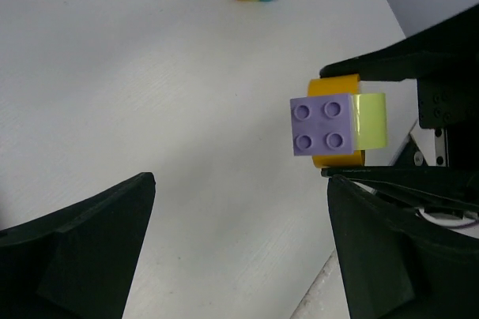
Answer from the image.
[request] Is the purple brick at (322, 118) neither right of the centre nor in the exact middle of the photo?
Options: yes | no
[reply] no
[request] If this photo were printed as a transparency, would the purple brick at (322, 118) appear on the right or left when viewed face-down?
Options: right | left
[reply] left
